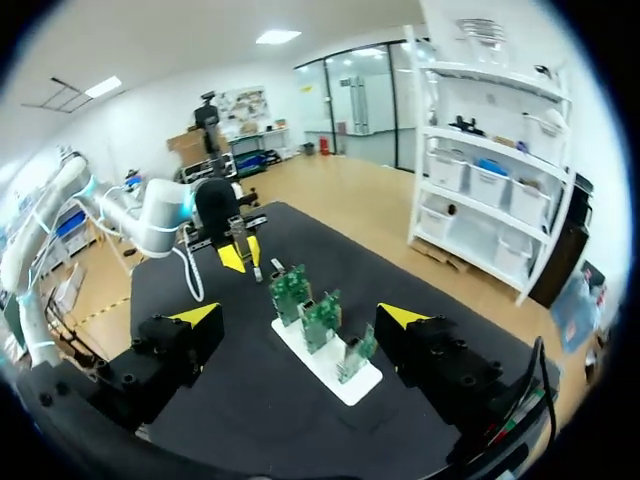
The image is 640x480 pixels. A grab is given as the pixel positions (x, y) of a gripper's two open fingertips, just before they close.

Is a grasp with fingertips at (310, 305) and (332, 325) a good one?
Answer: Yes

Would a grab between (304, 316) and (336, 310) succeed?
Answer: No

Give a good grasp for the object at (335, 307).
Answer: [[297, 326], [342, 300]]

